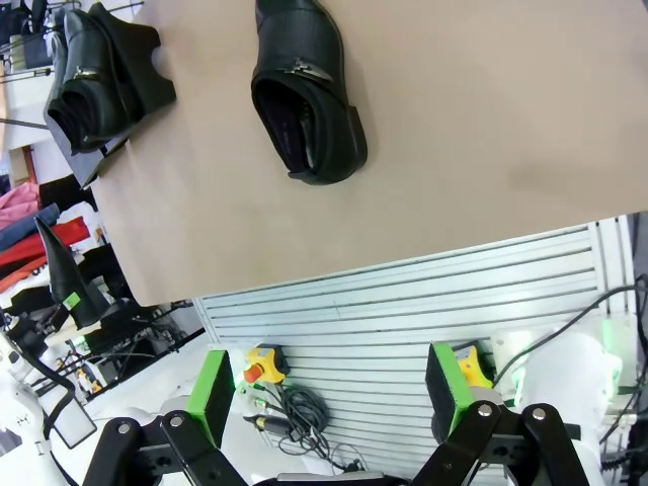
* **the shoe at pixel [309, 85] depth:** 34 cm
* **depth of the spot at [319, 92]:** 34 cm
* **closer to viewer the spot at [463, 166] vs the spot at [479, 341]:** the spot at [463, 166]
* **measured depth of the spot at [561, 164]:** 30 cm
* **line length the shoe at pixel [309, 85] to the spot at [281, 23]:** 10 cm
